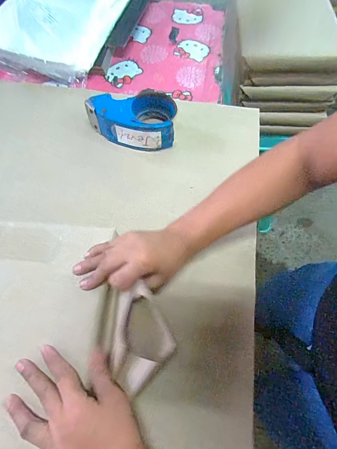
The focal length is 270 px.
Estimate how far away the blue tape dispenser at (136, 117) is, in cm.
48.8
